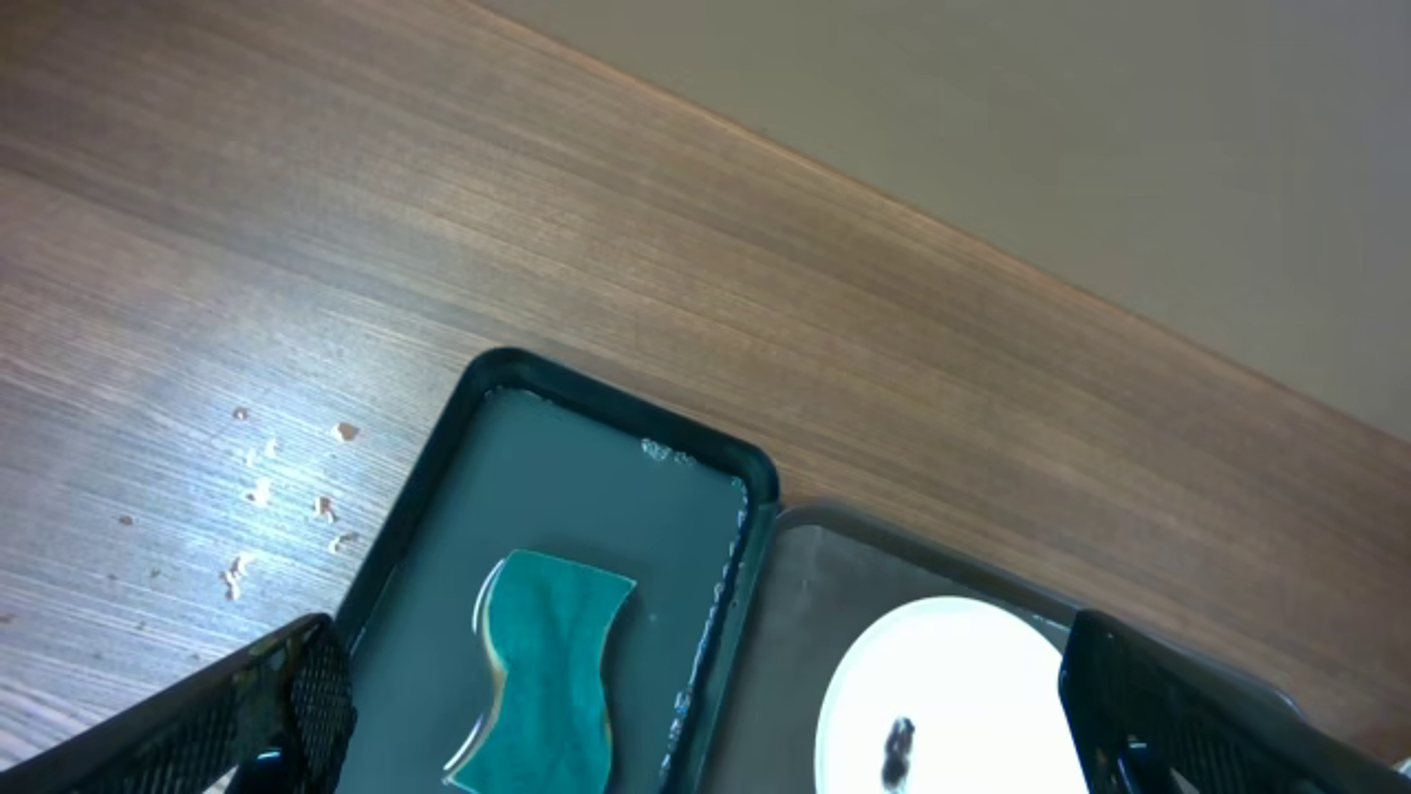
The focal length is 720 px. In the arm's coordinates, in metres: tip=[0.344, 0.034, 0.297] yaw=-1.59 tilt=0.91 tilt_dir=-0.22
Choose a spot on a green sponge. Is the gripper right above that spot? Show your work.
Green sponge: at (541, 750)
Going straight down, the gripper lands at: (557, 700)
Gap right in the picture ≈ -0.006 m
Gap up in the picture ≈ -0.022 m
Picture right, in the arm's axes = (cos(yaw), sin(yaw)) = (cos(-1.59), sin(-1.59)) = (-0.019, -1.000)
Picture up, in the arm's axes = (-sin(yaw), cos(yaw)) = (1.000, -0.019)
Move = gap right × picture right + gap up × picture up = -0.006 × (-0.019, -1.000) + (-0.022) × (1.000, -0.019) = (-0.022, 0.006) m
Target = tip + move = (0.344, 0.034) + (-0.022, 0.006) = (0.322, 0.040) m
Length of the move = √((-0.022)² + 0.006²) = 0.023 m
Lined up (within 0.02 m)? 0.023 ≥ 0.02, so no
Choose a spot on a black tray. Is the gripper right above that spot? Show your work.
Black tray: at (545, 442)
Going straight down, the gripper lands at: (557, 700)
Gap right in the picture ≈ -0.018 m
Gap up in the picture ≈ 0.140 m
Picture right, in the arm's axes = (cos(yaw), sin(yaw)) = (cos(-1.59), sin(-1.59)) = (-0.019, -1.000)
Picture up, in the arm's axes = (-sin(yaw), cos(yaw)) = (1.000, -0.019)
Move = gap right × picture right + gap up × picture up = -0.018 × (-0.019, -1.000) + 0.140 × (1.000, -0.019) = (0.140, 0.015) m
Target = tip + move = (0.344, 0.034) + (0.140, 0.015) = (0.484, 0.049) m
Length of the move = √(0.140² + 0.015²) = 0.141 m
Lined up (within 0.02 m)? 0.141 ≥ 0.02, so no
